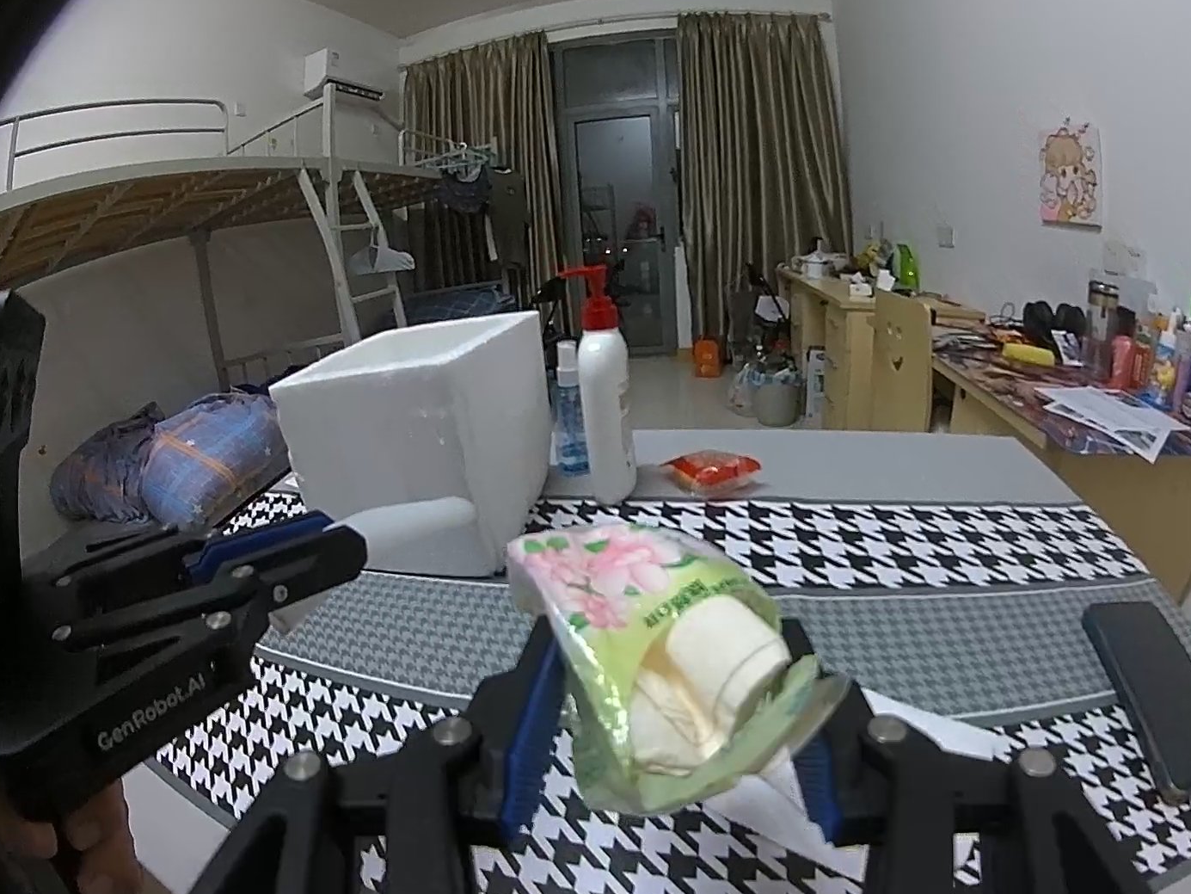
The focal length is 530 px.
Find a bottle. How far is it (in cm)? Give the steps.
Position in the image: (568, 438)
Endpoints: (559, 341), (574, 475)
Span in the image = √((574 − 559)² + (475 − 341)²) = 135 px
Real span ≈ 13.1 cm
Depth = focal length × real span / span in the image = 530 × 13.1 / 135 = 51.4 cm
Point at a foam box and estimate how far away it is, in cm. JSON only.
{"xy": [430, 418], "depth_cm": 30.7}
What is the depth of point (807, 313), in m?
2.541
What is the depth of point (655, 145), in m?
3.330
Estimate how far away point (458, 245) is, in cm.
355.9
